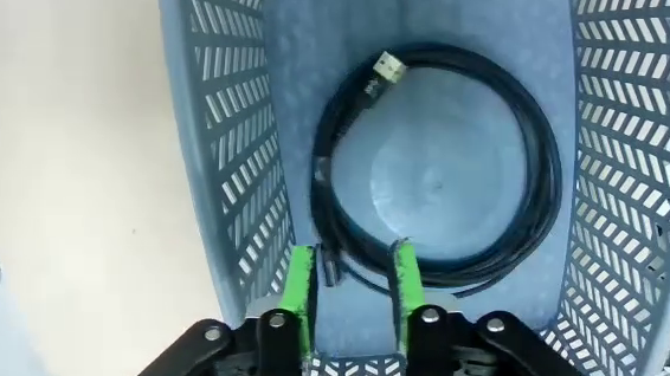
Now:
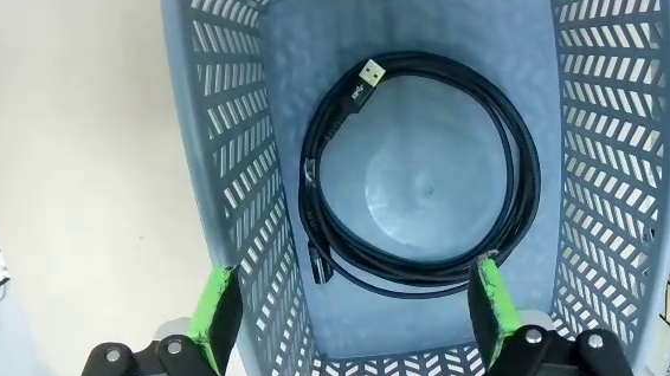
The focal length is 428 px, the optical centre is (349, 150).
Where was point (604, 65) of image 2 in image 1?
[625, 60]
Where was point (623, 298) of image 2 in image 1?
[636, 303]
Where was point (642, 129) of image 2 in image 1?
[664, 128]
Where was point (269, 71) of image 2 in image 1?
[272, 56]
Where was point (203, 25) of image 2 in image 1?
[202, 4]
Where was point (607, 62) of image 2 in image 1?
[629, 56]
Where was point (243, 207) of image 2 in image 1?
[242, 202]
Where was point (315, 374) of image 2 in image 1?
[314, 374]
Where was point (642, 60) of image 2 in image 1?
[666, 57]
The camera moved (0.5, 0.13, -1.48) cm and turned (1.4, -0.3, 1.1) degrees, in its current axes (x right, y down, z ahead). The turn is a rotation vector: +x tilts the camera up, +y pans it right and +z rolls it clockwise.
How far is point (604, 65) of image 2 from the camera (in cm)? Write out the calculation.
Match in image 1: (625, 60)
Lens distortion: too large to triangulate
Depth ~ 21.3 cm
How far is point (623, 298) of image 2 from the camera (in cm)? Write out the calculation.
Match in image 1: (636, 303)
Lens distortion: too large to triangulate
Depth ~ 21.4 cm
